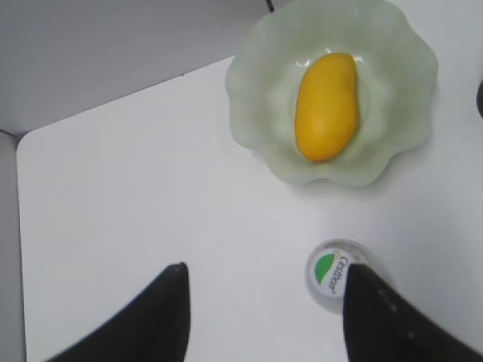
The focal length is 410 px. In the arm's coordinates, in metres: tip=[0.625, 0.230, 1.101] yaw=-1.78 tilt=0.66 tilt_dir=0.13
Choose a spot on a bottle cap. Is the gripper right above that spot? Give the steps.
Bottle cap: pixel (332, 274)
Where the gripper would land: (317, 290)
Error right in the picture ~ 0.010 m
Error up in the picture ~ 0.009 m
Picture right, in the arm's axes = (cos(yaw), sin(yaw)) = (cos(-1.78), sin(-1.78)) = (-0.208, -0.978)
Picture up, in the arm's axes = (-sin(yaw), cos(yaw)) = (0.978, -0.208)
Move = error right * picture right + error up * picture up = 0.010 * (-0.208, -0.978) + 0.009 * (0.978, -0.208) = (0.007, -0.012) m
New position = tip + move = (0.625, 0.230) + (0.007, -0.012) = (0.632, 0.218) m
Length of the move = sqrt(0.007**2 + (-0.012)**2) = 0.014 m
Lined up (within 0.02 m)? 0.014 < 0.02, so yes
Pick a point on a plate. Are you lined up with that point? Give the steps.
Plate: pixel (256, 92)
Where the gripper would land: (317, 290)
Error right in the picture ~ -0.077 m
Error up in the picture ~ 0.216 m
Picture right, in the arm's axes = (cos(yaw), sin(yaw)) = (cos(-1.78), sin(-1.78)) = (-0.208, -0.978)
Picture up, in the arm's axes = (-sin(yaw), cos(yaw)) = (0.978, -0.208)
Move = error right * picture right + error up * picture up = -0.077 * (-0.208, -0.978) + 0.216 * (0.978, -0.208) = (0.227, 0.030) m
New position = tip + move = (0.625, 0.230) + (0.227, 0.030) = (0.852, 0.260) m
Length of the move = sqrt(0.227**2 + 0.030**2) = 0.229 m
Lined up (within 0.02 m)? 0.229 >= 0.02, so no
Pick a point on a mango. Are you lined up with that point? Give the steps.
Mango: pixel (326, 103)
Where the gripper would land: (317, 290)
Error right in the picture ~ 0.002 m
Error up in the picture ~ 0.183 m
Picture right, in the arm's axes = (cos(yaw), sin(yaw)) = (cos(-1.78), sin(-1.78)) = (-0.208, -0.978)
Picture up, in the arm's axes = (-sin(yaw), cos(yaw)) = (0.978, -0.208)
Move = error right * picture right + error up * picture up = 0.002 * (-0.208, -0.978) + 0.183 * (0.978, -0.208) = (0.179, -0.040) m
New position = tip + move = (0.625, 0.230) + (0.179, -0.040) = (0.804, 0.190) m
Length of the move = sqrt(0.179**2 + (-0.040)**2) = 0.183 m
Lined up (within 0.02 m)? 0.183 >= 0.02, so no
